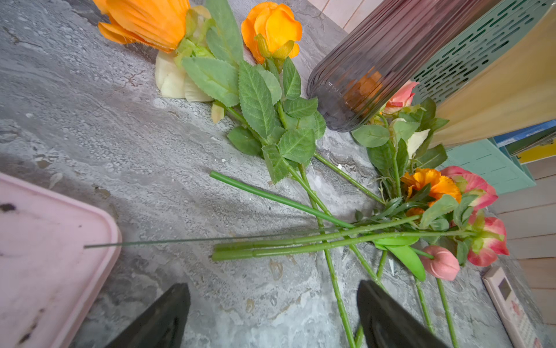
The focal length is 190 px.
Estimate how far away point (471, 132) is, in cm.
29.4
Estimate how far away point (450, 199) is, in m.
0.228
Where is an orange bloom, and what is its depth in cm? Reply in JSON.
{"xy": [149, 22], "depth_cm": 12.0}
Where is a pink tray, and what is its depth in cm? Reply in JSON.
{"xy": [53, 276], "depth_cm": 8.4}
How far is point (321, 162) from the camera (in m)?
0.244
